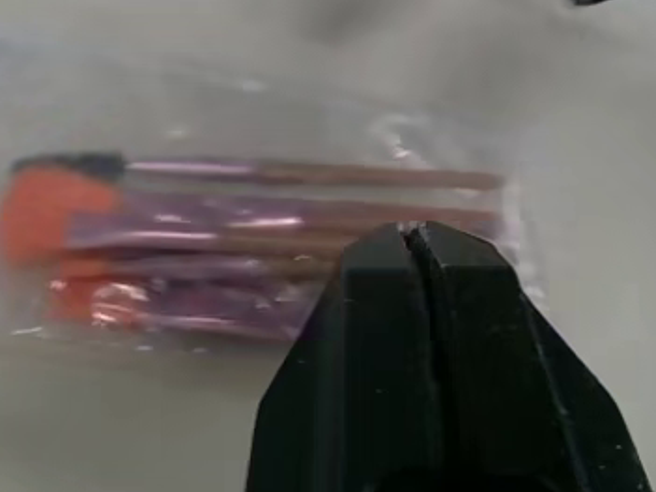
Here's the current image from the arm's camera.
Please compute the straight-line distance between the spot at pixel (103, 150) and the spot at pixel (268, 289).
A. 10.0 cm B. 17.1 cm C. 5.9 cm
C.
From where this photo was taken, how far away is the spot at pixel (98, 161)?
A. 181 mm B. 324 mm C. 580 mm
A.
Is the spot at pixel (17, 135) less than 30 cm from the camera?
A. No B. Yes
B.
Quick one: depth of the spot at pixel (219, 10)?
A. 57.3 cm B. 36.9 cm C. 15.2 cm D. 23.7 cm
D.
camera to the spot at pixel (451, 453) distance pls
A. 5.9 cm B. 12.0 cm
A.
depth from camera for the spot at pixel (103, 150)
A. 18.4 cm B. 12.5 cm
A.
